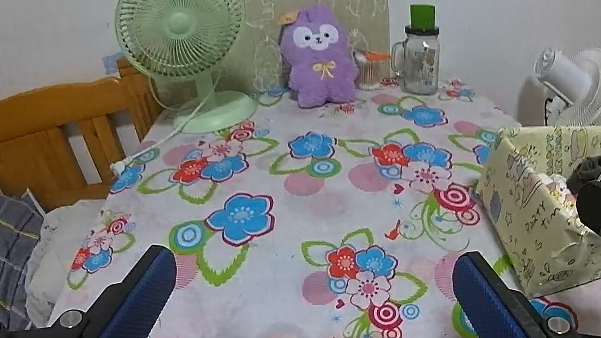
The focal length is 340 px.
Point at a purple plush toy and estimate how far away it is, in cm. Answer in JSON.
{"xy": [321, 56], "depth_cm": 62.4}
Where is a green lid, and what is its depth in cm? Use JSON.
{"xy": [422, 16], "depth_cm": 59.4}
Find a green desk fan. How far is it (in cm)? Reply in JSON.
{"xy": [184, 40], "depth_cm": 46.8}
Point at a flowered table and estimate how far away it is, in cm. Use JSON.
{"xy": [287, 208], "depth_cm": 39.1}
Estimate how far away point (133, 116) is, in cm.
69.5
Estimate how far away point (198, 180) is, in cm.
45.9
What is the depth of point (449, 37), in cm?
75.4
